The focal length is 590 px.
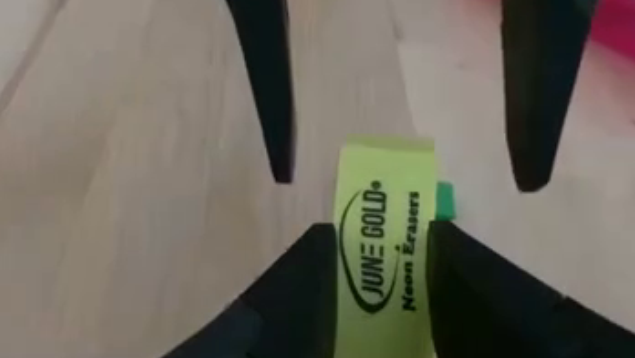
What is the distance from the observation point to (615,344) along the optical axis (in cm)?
6.3

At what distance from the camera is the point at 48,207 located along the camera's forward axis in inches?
8.83

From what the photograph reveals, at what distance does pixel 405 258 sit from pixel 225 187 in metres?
0.149

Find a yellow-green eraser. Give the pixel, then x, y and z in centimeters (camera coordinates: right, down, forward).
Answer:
[385,260], at (1.2, 1.4, 10.7)

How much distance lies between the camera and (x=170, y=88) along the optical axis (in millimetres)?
283

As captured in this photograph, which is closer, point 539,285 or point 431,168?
point 539,285

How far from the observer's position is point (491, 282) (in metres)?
0.080

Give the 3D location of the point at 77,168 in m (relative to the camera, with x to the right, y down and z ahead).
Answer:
(-0.097, -0.004, 0.239)

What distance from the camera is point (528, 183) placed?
0.404ft

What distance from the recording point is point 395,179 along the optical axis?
0.374 feet

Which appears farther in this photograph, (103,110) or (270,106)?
(103,110)

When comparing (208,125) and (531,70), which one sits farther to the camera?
(208,125)

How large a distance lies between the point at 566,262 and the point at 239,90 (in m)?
0.168

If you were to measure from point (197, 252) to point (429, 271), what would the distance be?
13.7cm

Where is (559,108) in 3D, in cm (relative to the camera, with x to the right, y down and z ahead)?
(5.0, -1.5, 12.2)

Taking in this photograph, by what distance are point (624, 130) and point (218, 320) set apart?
1.021 ft

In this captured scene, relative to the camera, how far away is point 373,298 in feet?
0.343

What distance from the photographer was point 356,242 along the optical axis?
0.109m
